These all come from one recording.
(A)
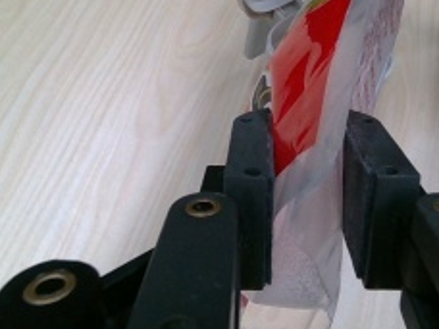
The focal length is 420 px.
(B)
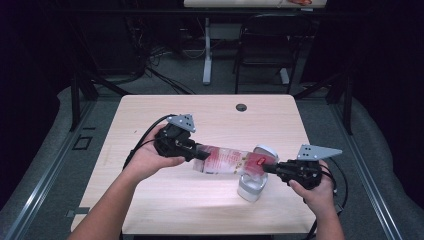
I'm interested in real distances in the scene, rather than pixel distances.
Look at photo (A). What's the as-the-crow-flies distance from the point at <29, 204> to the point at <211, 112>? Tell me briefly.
Estimated: 0.154 m.
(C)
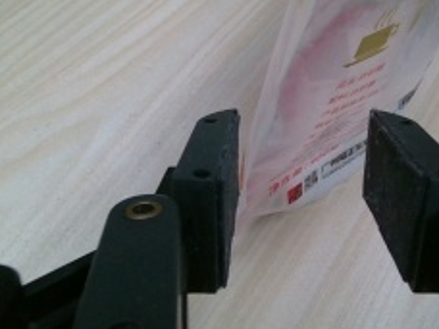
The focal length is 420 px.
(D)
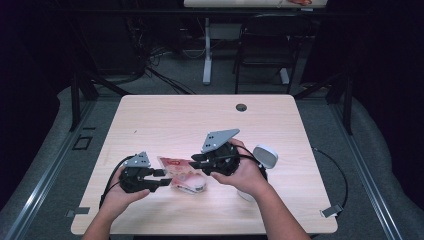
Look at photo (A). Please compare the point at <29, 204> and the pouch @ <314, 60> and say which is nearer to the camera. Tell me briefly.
The pouch @ <314, 60> is the nearer one.
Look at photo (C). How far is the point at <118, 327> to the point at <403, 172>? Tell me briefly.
Estimated: 0.061 m.
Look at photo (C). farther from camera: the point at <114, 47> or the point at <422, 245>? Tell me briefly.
The point at <114, 47>, I'd say.
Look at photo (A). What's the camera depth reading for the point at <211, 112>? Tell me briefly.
0.362 m or so.
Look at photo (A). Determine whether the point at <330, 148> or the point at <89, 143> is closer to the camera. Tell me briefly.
It's the point at <330, 148>.
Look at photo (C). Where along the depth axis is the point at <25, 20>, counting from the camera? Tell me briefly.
0.239 m or so.
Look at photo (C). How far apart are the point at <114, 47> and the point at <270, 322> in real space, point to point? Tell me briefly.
Straight line: 0.162 m.
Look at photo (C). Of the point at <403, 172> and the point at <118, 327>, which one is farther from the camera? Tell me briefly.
The point at <403, 172> is farther.
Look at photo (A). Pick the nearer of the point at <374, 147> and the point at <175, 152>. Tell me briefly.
Looks like the point at <374, 147>.
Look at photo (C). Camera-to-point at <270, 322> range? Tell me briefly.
I'd say 0.172 m.
